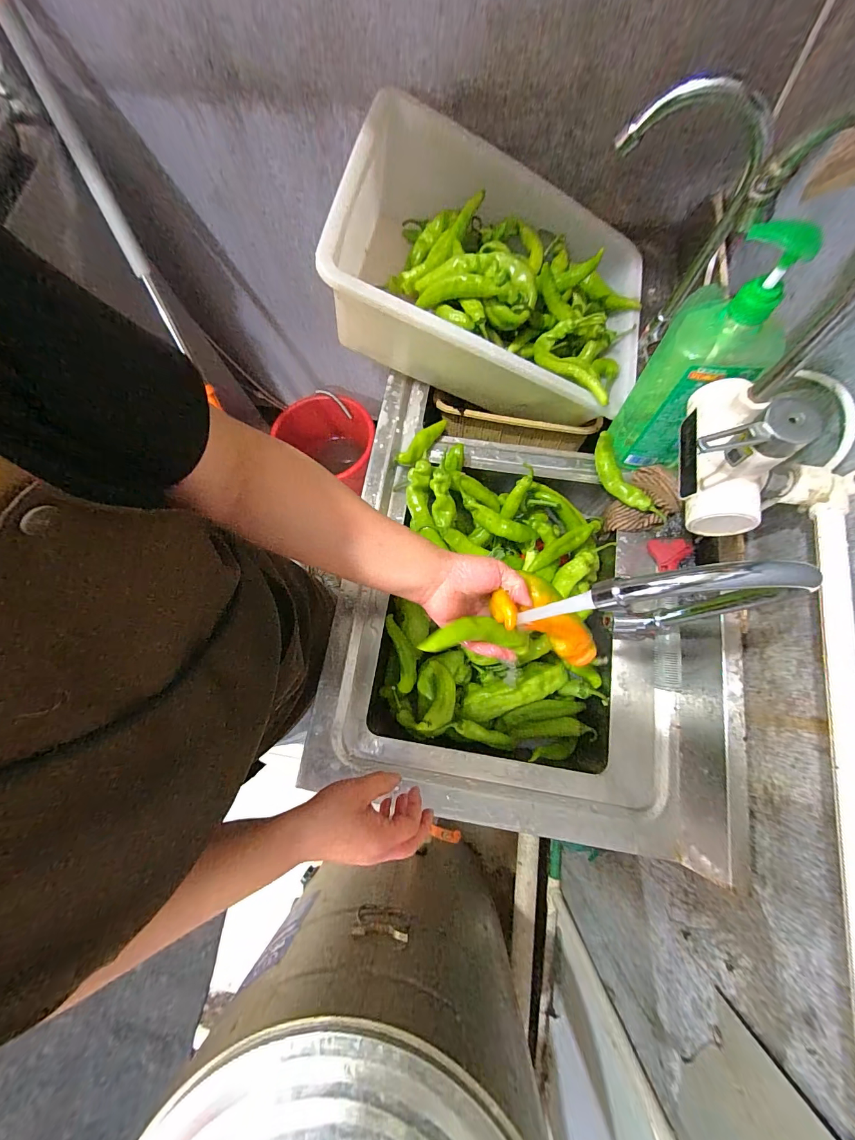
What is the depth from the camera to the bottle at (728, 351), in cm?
44.9
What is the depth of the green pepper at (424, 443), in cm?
58.7
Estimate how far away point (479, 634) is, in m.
0.381
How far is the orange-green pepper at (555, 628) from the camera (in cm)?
41.2
